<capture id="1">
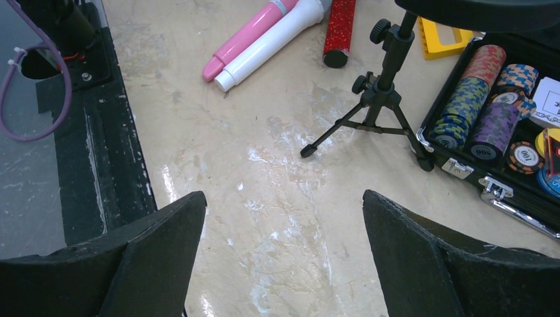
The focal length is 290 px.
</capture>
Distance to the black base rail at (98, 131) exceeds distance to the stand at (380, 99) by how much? 102 mm
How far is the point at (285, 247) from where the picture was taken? 336 mm
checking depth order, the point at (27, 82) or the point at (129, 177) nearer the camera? The point at (129, 177)
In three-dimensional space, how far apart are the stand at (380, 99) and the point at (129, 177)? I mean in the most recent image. 332 mm
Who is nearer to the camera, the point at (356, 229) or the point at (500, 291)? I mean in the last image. The point at (500, 291)
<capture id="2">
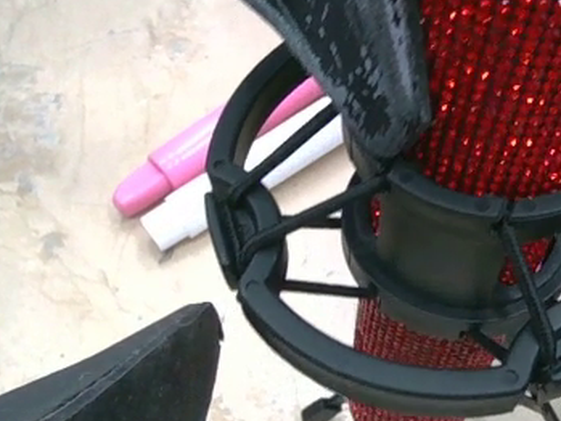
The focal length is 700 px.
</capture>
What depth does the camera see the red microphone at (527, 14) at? 98 mm
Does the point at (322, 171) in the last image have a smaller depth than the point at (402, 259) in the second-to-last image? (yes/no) No
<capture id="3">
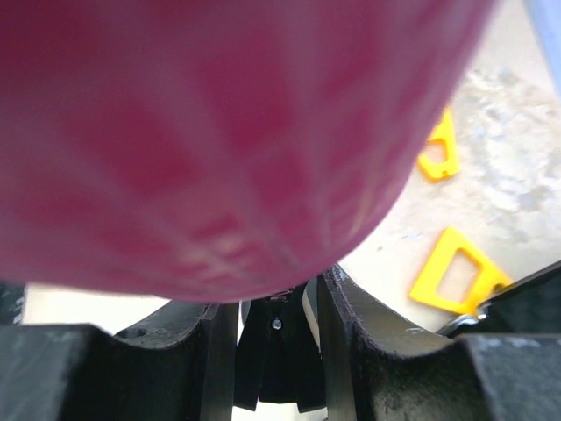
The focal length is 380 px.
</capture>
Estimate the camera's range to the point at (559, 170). 471 mm
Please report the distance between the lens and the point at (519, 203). 459 mm
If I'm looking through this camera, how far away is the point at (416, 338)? 72 mm
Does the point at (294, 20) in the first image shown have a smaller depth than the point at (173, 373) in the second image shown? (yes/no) No
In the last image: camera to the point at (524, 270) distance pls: 430 mm
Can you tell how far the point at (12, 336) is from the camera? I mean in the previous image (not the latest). 457 mm
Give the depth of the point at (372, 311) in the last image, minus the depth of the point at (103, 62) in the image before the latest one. -511 mm
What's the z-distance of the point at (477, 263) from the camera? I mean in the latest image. 429 mm
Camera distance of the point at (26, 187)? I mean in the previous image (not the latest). 529 mm
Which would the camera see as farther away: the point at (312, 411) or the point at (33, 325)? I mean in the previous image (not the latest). The point at (33, 325)
